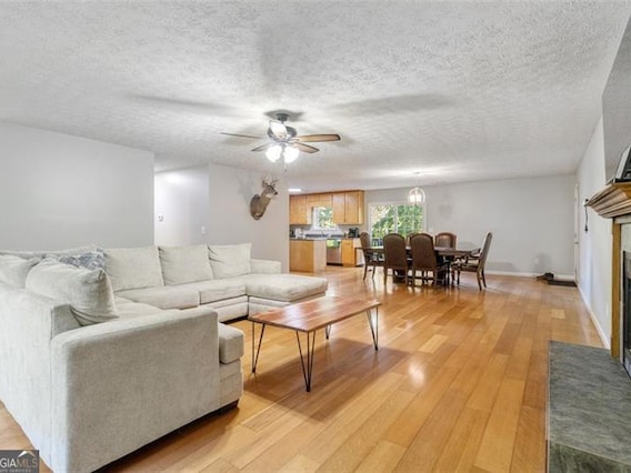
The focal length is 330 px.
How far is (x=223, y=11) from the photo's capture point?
183 centimetres

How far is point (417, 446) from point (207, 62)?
2.74 m

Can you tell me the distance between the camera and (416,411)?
6.62 feet

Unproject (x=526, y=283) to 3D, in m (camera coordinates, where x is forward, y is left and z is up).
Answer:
(6.51, -4.24, -0.95)

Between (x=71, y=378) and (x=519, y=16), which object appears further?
(x=519, y=16)

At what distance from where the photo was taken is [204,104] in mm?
3175

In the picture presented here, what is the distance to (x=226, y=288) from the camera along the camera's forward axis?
13.1ft

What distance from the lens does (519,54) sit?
7.34 feet

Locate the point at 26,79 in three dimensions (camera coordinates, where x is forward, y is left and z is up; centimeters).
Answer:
(274, 233, 127)

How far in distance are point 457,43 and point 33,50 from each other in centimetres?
282

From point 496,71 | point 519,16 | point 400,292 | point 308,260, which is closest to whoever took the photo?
point 519,16

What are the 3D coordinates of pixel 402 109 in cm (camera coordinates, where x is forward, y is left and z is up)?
(326, -87, 126)

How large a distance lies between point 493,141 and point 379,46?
300cm

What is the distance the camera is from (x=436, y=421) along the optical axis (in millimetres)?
1906

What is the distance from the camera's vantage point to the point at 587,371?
2.02 meters

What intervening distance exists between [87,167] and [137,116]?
5.28 feet

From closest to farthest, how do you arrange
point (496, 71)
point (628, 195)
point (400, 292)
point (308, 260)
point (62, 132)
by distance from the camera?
point (628, 195)
point (496, 71)
point (62, 132)
point (400, 292)
point (308, 260)

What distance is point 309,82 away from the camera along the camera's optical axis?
2.69m

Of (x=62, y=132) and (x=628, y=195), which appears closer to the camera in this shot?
(x=628, y=195)

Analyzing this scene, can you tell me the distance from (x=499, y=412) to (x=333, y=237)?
28.6 ft

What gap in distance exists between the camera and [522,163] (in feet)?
19.0

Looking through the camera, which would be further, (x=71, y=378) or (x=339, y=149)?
(x=339, y=149)

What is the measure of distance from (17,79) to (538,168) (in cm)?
751
